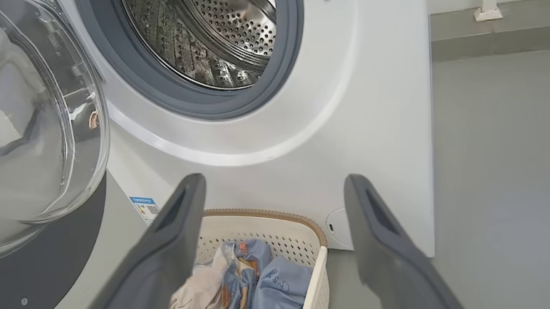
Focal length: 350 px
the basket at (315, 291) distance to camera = 406 millimeters
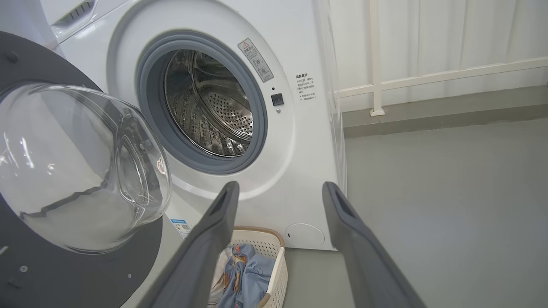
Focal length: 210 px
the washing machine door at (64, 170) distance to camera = 261 millimeters
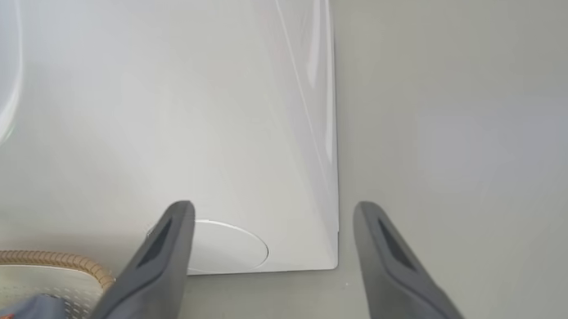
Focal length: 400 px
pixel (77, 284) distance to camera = 313 millimeters
